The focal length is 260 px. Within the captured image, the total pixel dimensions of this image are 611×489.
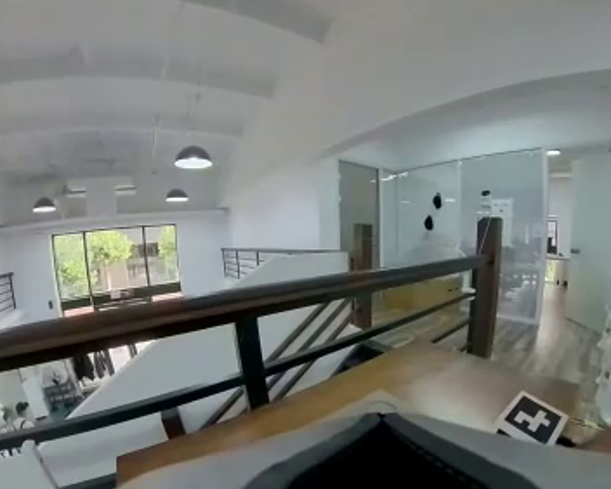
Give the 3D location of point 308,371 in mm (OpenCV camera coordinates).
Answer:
(-18, 1265, 2468)

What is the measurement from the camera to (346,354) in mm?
2646

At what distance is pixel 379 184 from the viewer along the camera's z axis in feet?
15.553

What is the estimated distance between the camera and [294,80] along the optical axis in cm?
398.5

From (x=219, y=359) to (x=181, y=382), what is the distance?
0.344 meters

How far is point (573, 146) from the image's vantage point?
2.308 m

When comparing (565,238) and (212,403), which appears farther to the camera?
(565,238)

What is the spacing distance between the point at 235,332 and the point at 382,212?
452.4 cm

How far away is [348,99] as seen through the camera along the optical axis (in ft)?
9.523

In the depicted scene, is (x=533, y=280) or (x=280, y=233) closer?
(x=533, y=280)

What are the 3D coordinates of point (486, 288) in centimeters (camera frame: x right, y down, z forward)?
(130.8, 29.5, 159.5)

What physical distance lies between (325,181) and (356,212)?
80.9 cm

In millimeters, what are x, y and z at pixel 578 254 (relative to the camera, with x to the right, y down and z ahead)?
(3908, -30, 2542)

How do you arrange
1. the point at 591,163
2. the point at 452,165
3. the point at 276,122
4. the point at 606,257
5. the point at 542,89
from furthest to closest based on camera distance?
the point at 276,122 → the point at 452,165 → the point at 591,163 → the point at 606,257 → the point at 542,89

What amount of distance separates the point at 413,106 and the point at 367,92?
70.2cm

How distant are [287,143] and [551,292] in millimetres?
6352

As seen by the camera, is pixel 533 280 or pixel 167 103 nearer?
pixel 533 280

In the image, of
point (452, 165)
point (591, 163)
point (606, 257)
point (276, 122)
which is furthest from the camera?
point (276, 122)

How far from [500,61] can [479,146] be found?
2124 mm

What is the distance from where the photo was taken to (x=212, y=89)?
446.0cm

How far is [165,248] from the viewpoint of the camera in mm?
6901

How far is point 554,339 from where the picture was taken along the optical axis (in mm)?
2124

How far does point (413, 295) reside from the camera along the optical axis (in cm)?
397.6
